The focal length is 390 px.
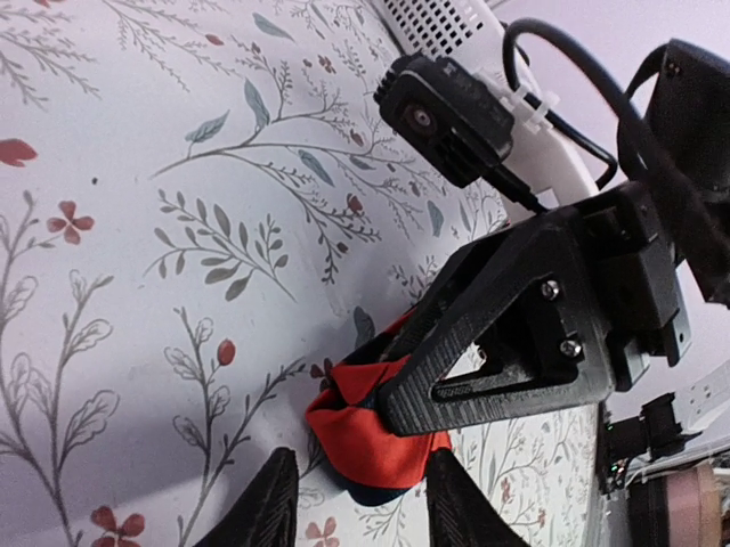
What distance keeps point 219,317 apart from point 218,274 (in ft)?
0.045

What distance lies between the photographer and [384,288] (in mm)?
178

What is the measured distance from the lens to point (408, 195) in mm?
237

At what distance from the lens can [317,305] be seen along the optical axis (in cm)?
14.0

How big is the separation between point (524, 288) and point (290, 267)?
0.265 feet

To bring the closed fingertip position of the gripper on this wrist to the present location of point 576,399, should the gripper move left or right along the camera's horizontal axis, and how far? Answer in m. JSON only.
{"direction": "right", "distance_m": 0.074}

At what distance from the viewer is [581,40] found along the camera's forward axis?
0.554 m

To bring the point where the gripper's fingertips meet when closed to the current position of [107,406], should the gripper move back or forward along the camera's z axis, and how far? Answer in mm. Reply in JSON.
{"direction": "back", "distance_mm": 22}

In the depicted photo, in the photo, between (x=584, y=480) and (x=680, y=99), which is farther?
(x=584, y=480)

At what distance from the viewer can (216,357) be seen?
10.1cm

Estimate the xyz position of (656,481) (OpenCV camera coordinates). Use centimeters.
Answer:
(62.7, 45.4, 57.5)

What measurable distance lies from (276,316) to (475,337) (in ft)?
0.208

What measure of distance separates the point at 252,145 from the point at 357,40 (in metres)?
0.211

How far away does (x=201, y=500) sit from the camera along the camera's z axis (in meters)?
0.079

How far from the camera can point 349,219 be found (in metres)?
0.177

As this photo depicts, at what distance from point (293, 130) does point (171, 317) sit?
10.9 centimetres

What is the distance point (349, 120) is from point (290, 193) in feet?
0.294

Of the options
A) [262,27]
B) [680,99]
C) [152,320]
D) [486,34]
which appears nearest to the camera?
[152,320]

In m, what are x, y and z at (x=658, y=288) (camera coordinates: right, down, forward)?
(0.094, 0.007, 0.099)

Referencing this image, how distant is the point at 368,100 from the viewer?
0.252 meters

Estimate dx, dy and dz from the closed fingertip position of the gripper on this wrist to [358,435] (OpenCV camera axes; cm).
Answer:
(-0.1, -0.3, 1.2)

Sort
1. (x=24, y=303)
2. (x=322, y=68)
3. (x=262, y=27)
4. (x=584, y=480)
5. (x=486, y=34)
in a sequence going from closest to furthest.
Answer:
(x=24, y=303), (x=262, y=27), (x=322, y=68), (x=486, y=34), (x=584, y=480)

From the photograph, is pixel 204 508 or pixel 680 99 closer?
pixel 204 508

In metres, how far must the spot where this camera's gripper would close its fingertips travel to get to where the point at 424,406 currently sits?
0.028

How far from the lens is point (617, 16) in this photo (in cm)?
50.2

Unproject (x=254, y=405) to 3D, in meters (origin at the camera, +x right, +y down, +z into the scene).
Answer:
(-0.030, 0.039, 0.104)
